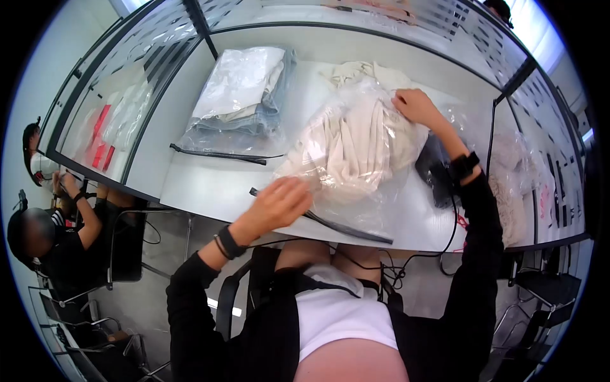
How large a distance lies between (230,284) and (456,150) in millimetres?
585

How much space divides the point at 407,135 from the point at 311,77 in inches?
12.36

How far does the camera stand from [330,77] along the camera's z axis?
45.8 centimetres

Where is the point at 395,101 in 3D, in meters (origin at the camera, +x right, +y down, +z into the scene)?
(0.188, -0.171, 0.324)

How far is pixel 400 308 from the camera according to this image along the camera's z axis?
40.3cm

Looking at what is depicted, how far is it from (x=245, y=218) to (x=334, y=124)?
0.740ft

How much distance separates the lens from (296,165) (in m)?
0.338

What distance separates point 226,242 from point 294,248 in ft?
1.000

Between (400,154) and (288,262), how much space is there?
1.390 ft

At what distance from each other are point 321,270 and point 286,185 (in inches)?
11.02

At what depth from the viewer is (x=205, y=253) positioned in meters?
0.294

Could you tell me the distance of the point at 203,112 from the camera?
366 millimetres

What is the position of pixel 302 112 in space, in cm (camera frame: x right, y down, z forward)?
(0.6, -18.3, 44.4)

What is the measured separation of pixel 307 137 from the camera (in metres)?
0.338

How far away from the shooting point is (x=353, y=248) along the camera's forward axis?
0.582 meters

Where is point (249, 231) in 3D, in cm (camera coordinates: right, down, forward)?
(-8.1, 6.7, 29.8)

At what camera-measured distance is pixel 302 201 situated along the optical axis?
11.48 inches

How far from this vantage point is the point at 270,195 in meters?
0.284
